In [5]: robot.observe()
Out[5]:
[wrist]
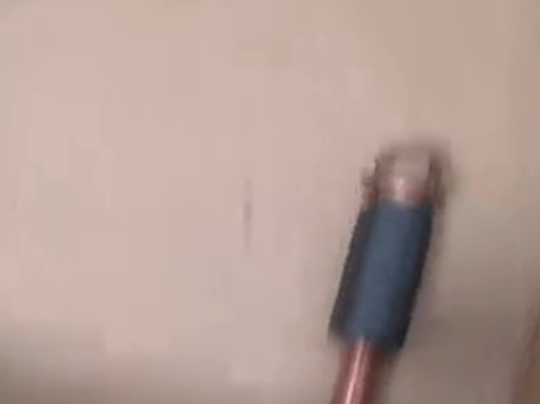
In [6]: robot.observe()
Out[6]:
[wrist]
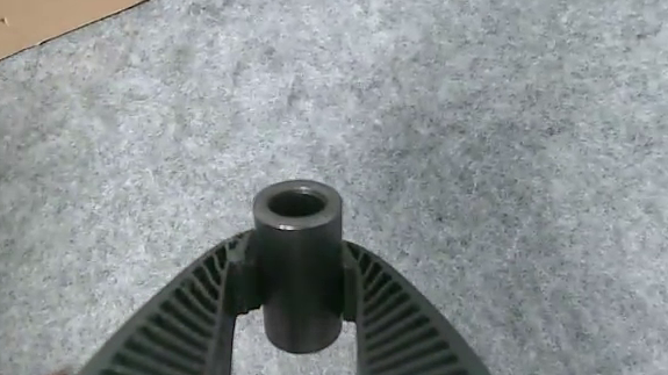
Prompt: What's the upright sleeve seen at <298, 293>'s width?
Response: Width-wise, the upright sleeve seen at <298, 293> comes in at 0.020 m.

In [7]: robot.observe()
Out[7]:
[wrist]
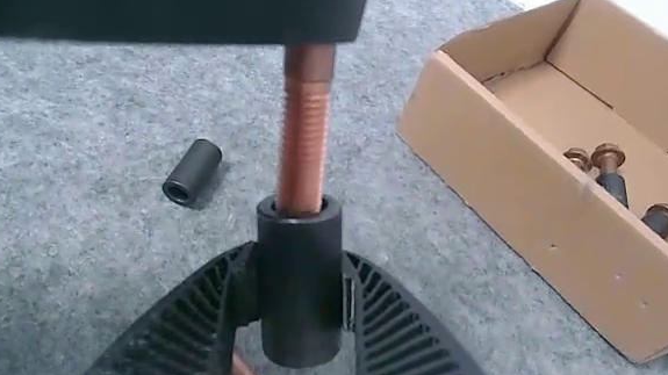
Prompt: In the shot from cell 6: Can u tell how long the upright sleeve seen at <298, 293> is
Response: A ruler laid along the upright sleeve seen at <298, 293> would read about 0.042 m.

